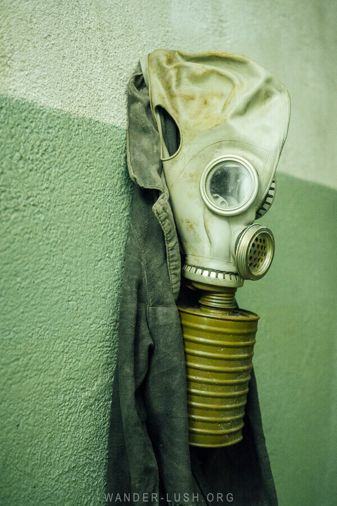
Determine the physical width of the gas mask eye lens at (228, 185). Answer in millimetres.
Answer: Best guess: 72 millimetres.
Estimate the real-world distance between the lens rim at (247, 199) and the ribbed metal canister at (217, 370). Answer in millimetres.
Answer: Somewhere around 210 millimetres.
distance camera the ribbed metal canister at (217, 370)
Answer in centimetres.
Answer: 65.3 centimetres.
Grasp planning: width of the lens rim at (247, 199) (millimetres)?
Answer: About 74 millimetres across.
